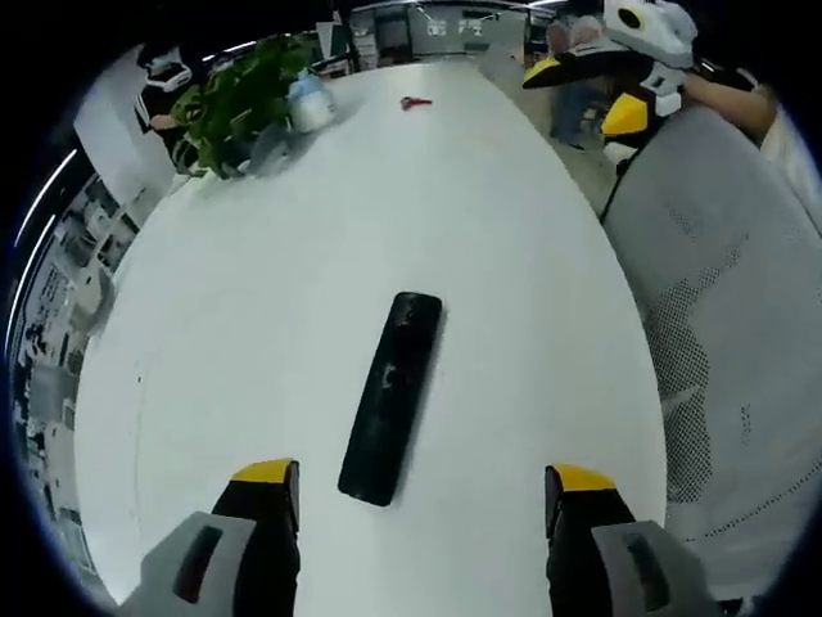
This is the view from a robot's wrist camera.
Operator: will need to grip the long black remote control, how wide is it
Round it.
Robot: 4 centimeters
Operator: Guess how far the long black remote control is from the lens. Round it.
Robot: 15 centimeters
